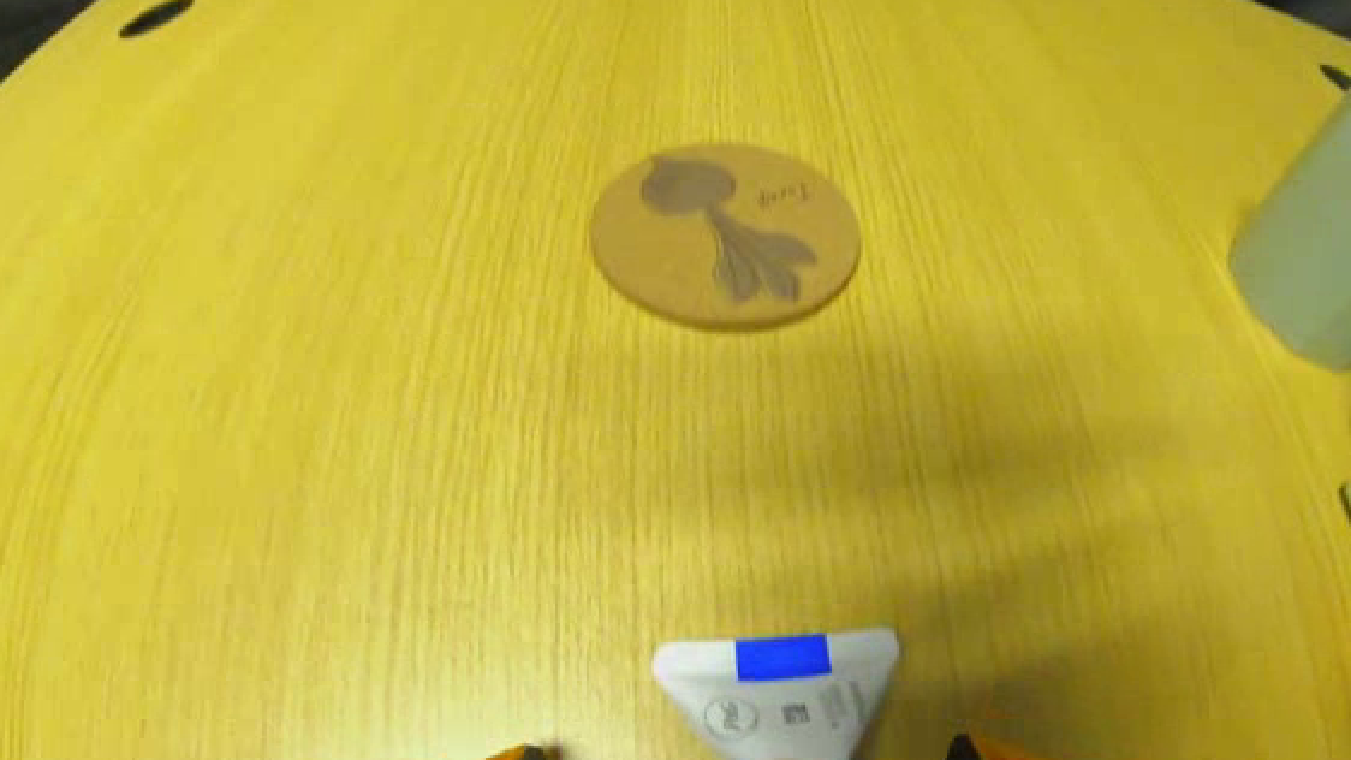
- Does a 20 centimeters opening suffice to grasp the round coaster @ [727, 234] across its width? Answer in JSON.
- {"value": true}
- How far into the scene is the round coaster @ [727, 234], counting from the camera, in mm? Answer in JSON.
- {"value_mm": 226}
